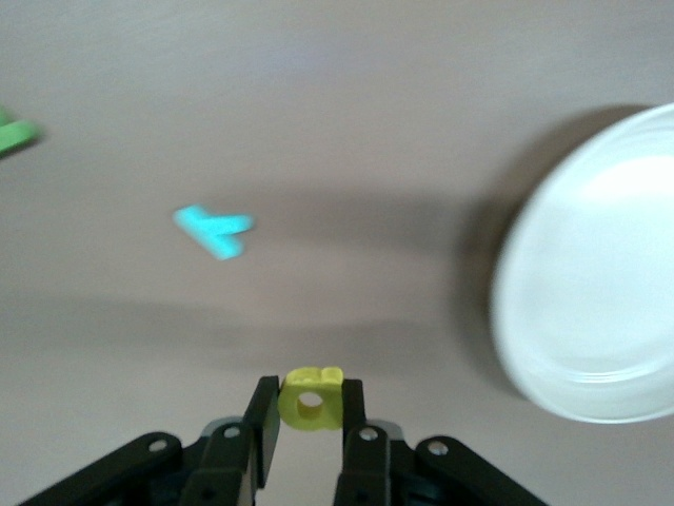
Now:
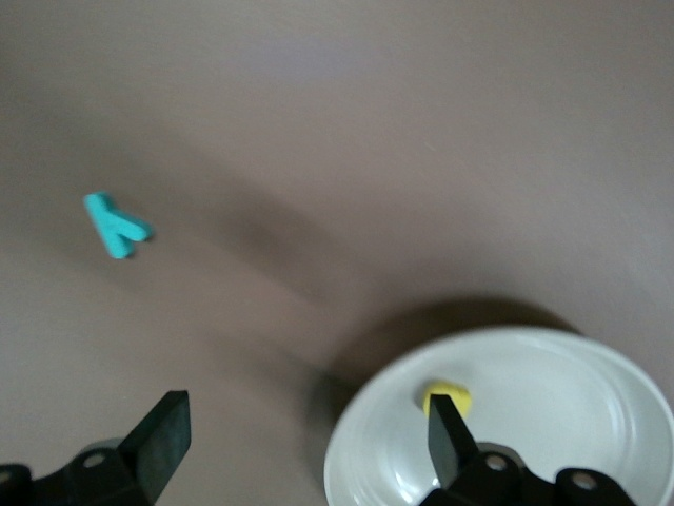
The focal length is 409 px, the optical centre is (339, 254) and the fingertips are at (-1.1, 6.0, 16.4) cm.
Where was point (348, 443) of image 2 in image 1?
[515, 321]
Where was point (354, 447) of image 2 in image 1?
[521, 323]
